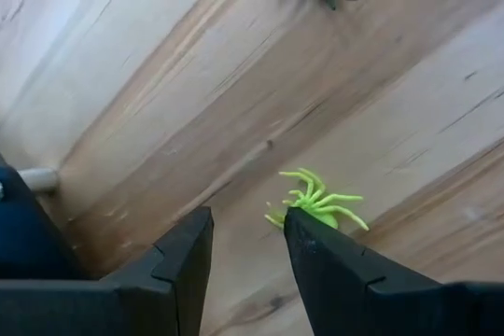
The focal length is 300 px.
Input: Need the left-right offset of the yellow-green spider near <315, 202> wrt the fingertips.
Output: right 1.9 cm
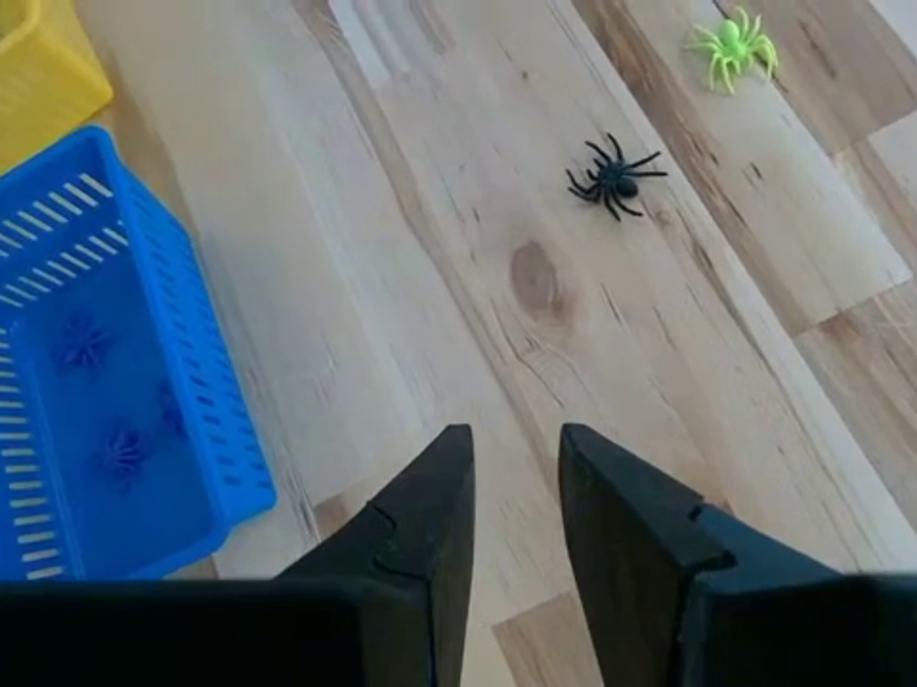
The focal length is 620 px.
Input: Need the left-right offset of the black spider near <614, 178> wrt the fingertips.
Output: right 4.4 cm
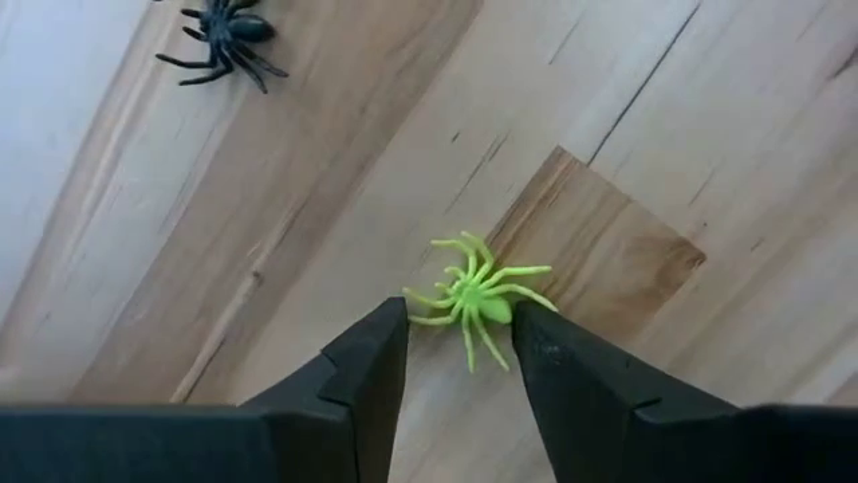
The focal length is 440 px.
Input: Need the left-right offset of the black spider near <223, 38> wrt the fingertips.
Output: left 5.5 cm
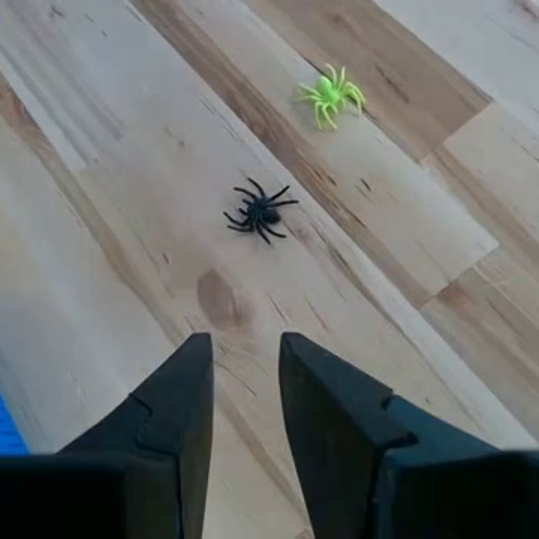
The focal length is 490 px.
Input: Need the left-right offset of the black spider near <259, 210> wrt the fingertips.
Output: right 1.5 cm
